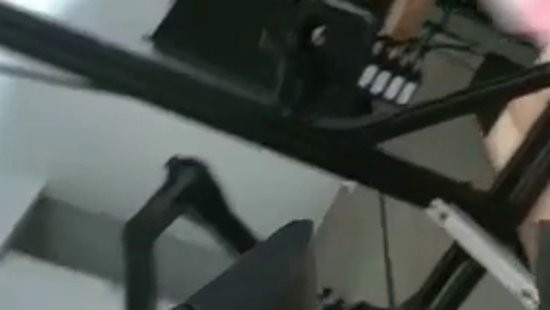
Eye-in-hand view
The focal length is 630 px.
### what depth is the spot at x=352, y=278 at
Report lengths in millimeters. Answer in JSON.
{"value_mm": 4037}

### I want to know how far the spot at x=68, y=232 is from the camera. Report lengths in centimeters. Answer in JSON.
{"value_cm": 504.7}

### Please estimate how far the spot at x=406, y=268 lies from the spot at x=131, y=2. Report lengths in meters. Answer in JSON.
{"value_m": 2.947}

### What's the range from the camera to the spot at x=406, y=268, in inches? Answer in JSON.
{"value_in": 129.7}

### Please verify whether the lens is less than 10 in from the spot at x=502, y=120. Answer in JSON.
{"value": false}

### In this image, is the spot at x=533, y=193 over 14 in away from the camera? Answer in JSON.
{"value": true}

